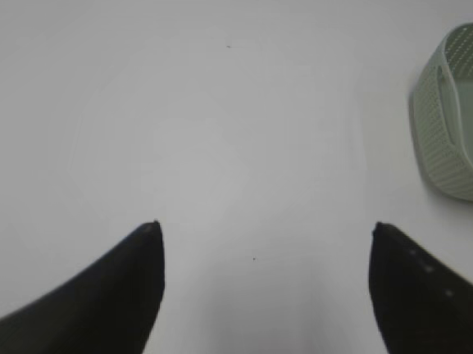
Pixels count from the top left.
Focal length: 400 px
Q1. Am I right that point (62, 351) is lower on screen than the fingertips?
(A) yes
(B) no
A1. (A) yes

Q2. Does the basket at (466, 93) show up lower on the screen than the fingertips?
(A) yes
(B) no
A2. (B) no

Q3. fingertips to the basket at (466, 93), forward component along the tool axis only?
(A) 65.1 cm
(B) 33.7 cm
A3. (B) 33.7 cm

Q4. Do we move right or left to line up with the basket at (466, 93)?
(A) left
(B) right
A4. (B) right

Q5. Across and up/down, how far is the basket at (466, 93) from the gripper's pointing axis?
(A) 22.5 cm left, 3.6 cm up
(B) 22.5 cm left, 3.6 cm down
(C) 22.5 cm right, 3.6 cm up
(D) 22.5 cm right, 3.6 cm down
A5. (D) 22.5 cm right, 3.6 cm down

